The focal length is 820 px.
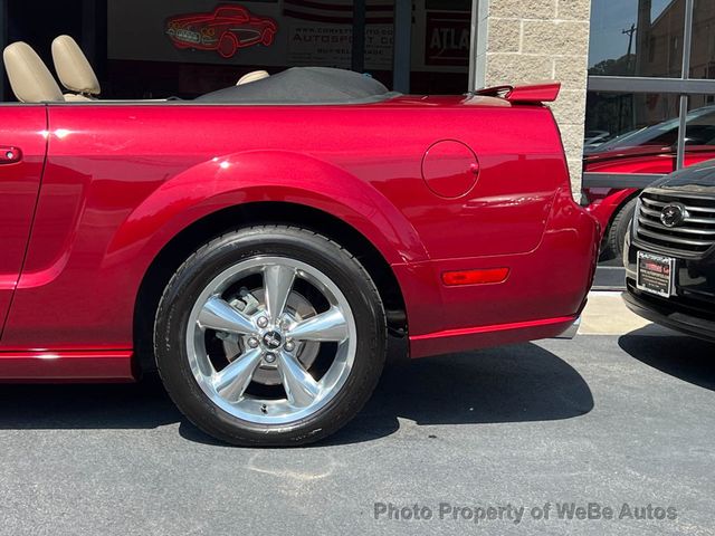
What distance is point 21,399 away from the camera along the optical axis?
3705 millimetres

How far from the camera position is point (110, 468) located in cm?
295

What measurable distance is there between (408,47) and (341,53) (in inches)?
124

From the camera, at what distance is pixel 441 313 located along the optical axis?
311 centimetres

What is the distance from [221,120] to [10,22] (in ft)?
23.3

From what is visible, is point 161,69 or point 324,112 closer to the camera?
point 324,112

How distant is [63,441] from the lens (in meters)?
3.20

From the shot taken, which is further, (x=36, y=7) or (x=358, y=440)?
(x=36, y=7)

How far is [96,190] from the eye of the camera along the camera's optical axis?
295 cm

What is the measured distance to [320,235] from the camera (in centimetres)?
308

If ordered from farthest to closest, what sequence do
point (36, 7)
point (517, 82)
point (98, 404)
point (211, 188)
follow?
point (36, 7) > point (517, 82) > point (98, 404) > point (211, 188)

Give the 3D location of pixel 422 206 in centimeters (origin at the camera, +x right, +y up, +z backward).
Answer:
(24, 23, -304)

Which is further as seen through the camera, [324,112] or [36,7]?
[36,7]

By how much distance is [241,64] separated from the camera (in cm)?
1158

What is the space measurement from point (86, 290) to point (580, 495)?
1.90 metres

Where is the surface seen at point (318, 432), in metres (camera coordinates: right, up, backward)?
(-0.15, -0.62, -3.09)

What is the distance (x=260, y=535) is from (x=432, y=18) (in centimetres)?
996

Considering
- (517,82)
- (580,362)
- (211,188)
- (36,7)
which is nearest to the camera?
(211,188)

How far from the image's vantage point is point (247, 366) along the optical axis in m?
3.07

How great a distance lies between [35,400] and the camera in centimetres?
369

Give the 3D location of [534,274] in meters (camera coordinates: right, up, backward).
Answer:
(0.68, -0.02, -3.14)

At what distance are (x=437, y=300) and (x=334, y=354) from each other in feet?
1.89

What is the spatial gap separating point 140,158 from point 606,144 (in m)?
4.93
